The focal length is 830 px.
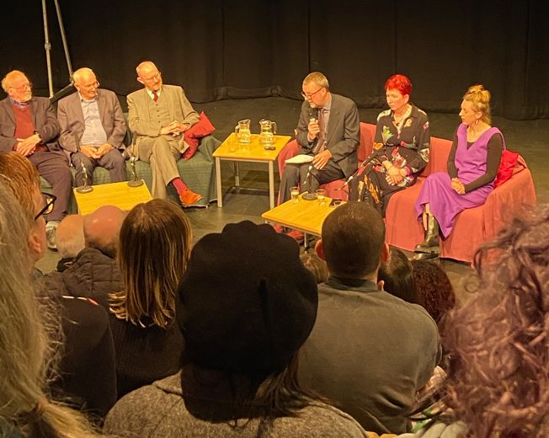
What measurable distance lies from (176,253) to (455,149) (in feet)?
11.4

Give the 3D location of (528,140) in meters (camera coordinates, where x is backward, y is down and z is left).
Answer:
(-8.02, -0.76, -2.46)

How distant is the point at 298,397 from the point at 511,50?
755 cm

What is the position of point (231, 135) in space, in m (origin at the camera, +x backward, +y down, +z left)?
(-6.86, -0.69, 0.35)

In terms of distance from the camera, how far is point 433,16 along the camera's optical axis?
866cm

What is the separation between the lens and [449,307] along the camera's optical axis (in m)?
3.30

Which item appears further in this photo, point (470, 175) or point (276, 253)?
point (470, 175)

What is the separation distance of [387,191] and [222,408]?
4.56 meters

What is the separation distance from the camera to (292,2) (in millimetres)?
9195

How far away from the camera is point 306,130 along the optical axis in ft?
20.9

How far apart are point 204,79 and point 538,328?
8.85 meters

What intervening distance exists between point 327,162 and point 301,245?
0.65 m

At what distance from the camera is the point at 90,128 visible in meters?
6.68

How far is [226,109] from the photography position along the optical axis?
946cm

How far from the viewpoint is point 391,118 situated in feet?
19.8

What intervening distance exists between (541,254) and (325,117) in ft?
17.7

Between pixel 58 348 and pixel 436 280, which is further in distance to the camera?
pixel 436 280

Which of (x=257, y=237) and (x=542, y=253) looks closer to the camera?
(x=542, y=253)

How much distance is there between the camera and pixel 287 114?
30.0ft

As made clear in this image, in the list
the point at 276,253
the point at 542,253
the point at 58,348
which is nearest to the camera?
the point at 542,253

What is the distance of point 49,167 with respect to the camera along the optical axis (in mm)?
6371

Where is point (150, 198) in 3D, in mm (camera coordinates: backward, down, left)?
(-5895, -147, 884)

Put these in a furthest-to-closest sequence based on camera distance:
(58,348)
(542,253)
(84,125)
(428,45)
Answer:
1. (428,45)
2. (84,125)
3. (58,348)
4. (542,253)
